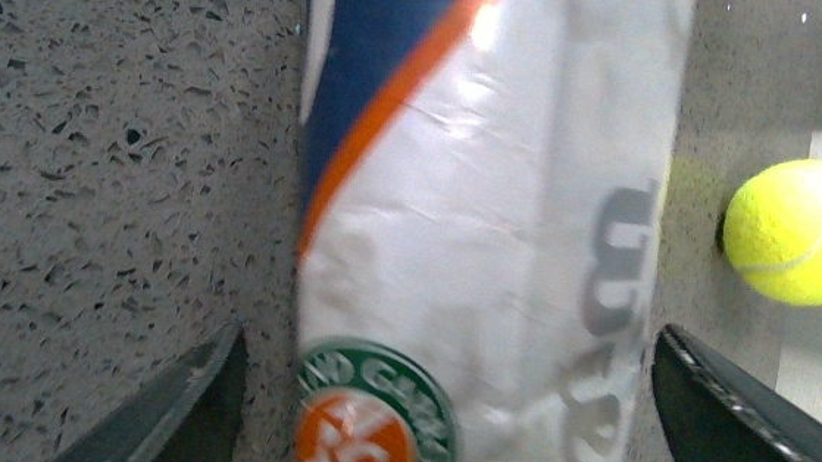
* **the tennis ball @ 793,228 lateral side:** Right.
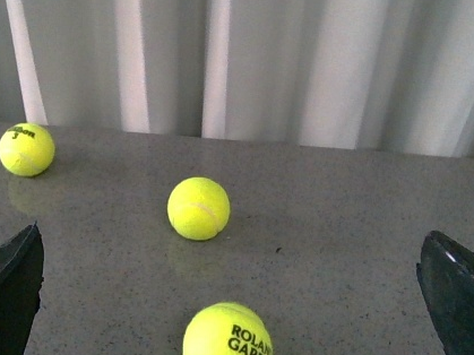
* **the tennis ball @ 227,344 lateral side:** Right.
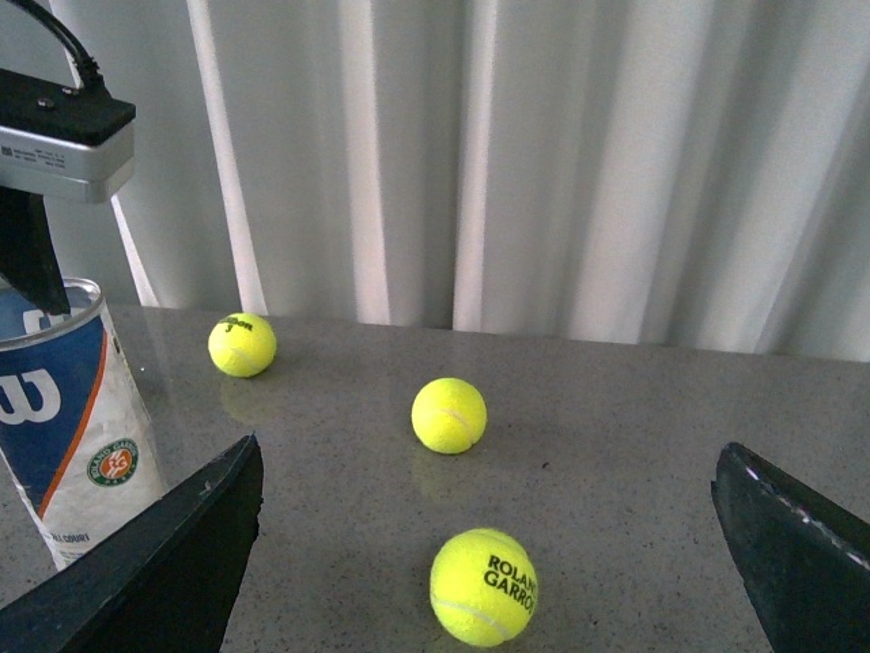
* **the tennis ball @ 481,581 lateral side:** Right.
